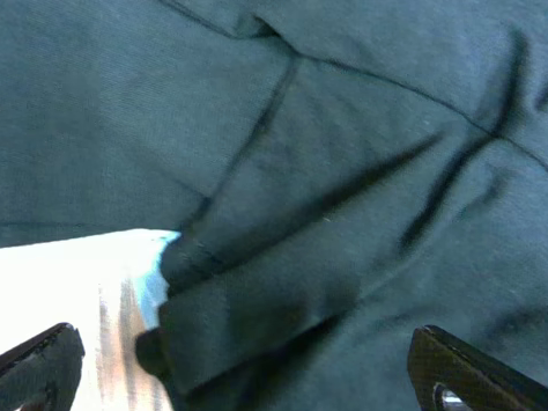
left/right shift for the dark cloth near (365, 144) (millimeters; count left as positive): -40
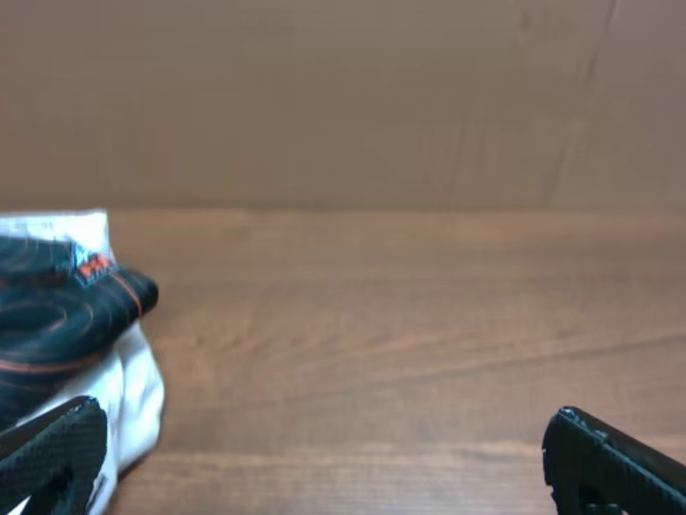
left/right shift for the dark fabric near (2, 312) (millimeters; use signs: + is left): +213
